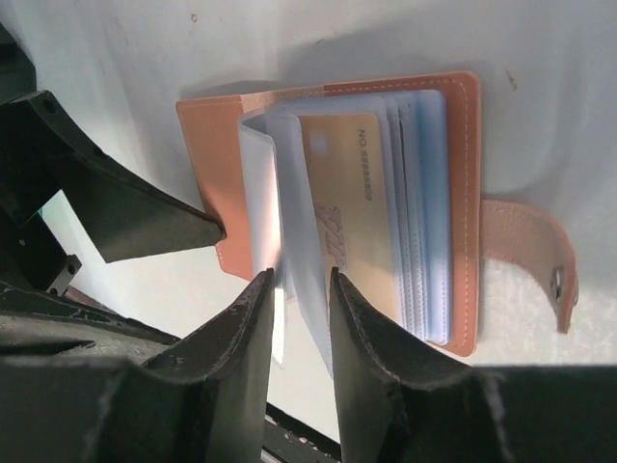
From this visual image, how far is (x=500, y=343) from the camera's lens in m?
0.155

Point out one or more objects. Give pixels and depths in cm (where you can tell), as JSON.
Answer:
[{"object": "clear sleeve", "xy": [259, 183]}, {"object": "gold card", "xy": [350, 203], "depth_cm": 16.0}, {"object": "card holder", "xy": [216, 153], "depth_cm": 21.2}]

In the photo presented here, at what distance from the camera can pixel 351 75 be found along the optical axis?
5.94 inches

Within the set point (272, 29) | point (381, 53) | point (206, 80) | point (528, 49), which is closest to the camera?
point (528, 49)

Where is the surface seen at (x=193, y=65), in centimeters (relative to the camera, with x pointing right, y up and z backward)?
(-5.7, 8.2, -20.5)

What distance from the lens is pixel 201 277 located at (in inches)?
11.38

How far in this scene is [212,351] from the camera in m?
0.078

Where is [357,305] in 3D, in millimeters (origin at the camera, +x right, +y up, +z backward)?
(12, -19, -107)

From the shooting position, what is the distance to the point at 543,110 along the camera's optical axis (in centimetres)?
11.7

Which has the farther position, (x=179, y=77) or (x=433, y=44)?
(x=179, y=77)

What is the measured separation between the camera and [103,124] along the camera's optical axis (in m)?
0.292

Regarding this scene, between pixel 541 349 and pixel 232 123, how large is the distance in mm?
157

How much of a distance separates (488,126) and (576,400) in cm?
11.2

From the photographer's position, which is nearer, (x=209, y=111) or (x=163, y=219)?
(x=209, y=111)

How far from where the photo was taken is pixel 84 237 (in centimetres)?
41.9

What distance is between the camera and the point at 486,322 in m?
0.156

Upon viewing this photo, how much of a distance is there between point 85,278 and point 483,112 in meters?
0.475

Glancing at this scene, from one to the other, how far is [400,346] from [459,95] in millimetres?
84
